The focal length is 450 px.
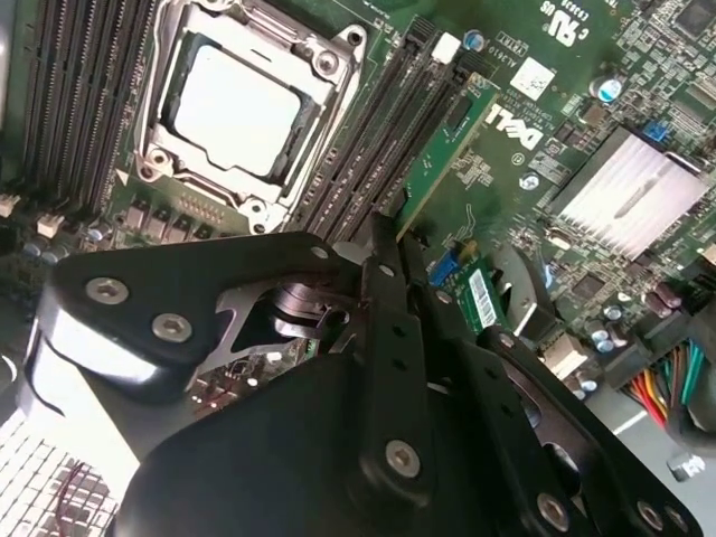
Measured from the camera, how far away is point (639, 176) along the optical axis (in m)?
0.18

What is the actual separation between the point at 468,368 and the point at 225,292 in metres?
0.05

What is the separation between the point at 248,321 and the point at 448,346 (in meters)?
0.05

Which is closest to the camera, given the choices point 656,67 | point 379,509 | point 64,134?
point 379,509

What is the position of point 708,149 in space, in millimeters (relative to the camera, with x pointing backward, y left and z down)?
(-179, -144, -47)

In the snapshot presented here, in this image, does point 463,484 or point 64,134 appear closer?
point 463,484

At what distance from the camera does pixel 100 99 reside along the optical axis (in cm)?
18.4

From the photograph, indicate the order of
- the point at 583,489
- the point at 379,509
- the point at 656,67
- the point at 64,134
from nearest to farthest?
the point at 379,509, the point at 583,489, the point at 656,67, the point at 64,134

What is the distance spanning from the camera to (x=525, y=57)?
166 millimetres

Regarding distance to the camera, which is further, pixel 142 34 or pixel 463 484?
pixel 142 34

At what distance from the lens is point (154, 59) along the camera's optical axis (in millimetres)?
172

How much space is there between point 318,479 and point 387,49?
0.15 meters

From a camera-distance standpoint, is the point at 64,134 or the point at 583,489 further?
the point at 64,134

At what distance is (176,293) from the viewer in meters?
0.08

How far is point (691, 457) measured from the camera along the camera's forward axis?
0.19 meters

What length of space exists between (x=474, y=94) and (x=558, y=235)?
86 mm

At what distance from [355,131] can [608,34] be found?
0.328 ft

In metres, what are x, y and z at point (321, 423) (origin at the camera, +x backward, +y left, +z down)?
(-0.073, 0.006, 0.026)

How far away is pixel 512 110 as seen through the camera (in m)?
0.18

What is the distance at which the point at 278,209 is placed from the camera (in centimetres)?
20.4

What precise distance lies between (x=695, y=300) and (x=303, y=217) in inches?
7.39

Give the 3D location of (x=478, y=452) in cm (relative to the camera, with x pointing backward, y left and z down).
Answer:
(-7.9, -2.2, 3.3)

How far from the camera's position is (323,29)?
165 mm
